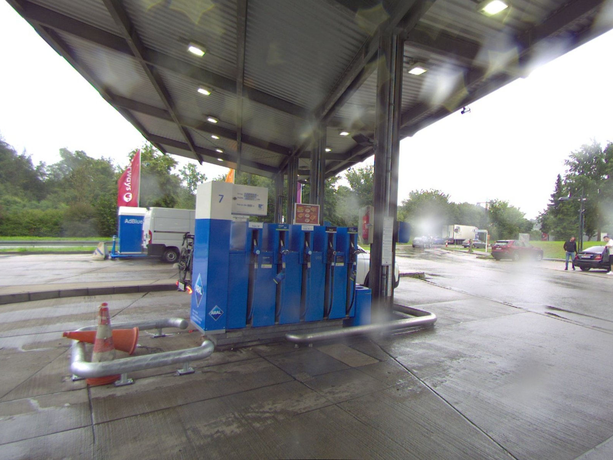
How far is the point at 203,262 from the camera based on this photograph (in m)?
4.61

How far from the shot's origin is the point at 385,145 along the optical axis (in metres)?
6.35

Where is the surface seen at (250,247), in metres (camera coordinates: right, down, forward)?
(-0.70, 0.22, 4.81)

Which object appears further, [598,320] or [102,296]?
[102,296]

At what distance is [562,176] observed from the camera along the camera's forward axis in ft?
163

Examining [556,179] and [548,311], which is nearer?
[548,311]

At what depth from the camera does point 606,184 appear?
44918 mm

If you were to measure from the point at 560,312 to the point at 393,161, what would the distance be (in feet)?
14.6

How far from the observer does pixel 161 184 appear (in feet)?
137

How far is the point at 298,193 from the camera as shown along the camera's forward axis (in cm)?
3530

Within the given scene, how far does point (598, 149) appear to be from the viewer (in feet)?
156

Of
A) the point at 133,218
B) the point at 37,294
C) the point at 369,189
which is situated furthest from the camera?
the point at 133,218

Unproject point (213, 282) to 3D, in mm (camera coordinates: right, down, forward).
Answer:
(-1138, 613, 4645)

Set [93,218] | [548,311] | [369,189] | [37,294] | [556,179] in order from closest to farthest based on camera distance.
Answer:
1. [369,189]
2. [548,311]
3. [37,294]
4. [93,218]
5. [556,179]

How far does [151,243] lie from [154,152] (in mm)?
30437

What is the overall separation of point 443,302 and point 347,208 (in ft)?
171

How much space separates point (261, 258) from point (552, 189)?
51.0 m

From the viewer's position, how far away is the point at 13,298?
7.64m

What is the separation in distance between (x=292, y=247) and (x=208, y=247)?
1.24m

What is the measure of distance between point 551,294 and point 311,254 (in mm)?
7392

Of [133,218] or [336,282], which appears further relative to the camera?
[133,218]

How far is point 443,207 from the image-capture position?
253 ft

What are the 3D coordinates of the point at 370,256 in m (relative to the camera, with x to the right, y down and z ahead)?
(1.09, 0.43, 6.39)
